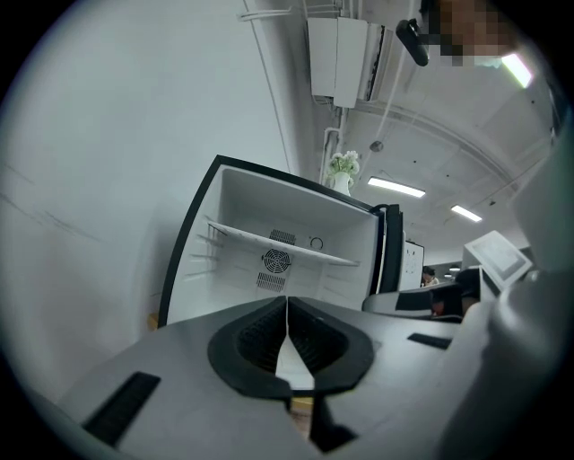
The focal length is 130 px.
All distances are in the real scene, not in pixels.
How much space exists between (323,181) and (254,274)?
275.3cm

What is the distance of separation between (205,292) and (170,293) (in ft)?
0.54

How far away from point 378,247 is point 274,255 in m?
0.31

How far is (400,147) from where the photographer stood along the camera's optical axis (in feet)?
7.02

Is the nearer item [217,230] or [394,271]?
[394,271]

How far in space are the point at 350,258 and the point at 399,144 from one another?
3359 millimetres

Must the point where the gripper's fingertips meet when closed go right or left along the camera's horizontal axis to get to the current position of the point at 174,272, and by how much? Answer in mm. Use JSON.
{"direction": "left", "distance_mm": 219}

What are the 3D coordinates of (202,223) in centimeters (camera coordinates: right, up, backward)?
(-17.4, 1.4, -25.1)

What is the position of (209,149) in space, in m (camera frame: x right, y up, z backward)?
(-0.342, 0.354, -0.499)

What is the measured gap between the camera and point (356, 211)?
0.30 metres

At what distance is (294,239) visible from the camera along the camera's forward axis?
0.47 metres

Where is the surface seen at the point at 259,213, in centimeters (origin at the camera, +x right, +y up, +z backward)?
(-9.2, 5.5, -44.5)

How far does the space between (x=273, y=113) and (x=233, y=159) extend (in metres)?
1.03

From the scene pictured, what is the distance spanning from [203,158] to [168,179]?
0.18 metres

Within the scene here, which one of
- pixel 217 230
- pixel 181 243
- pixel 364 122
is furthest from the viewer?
pixel 364 122

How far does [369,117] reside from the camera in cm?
172.5

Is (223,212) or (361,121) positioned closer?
(223,212)

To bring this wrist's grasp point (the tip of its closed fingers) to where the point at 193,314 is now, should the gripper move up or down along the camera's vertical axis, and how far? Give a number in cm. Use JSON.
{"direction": "down", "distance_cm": 17.2}

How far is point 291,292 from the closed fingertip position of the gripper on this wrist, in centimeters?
36.3

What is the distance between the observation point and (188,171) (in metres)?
0.44

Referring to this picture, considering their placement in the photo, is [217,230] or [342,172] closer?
[217,230]

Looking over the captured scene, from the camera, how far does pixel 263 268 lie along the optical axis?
1.421ft

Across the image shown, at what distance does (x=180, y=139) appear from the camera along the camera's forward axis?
360 mm

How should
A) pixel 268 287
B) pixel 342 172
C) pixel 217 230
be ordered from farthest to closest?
1. pixel 342 172
2. pixel 268 287
3. pixel 217 230

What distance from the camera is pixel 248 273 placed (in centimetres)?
42.1

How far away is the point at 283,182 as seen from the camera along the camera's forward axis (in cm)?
27.5

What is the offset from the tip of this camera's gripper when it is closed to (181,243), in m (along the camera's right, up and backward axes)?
(-0.206, 0.027, -0.107)
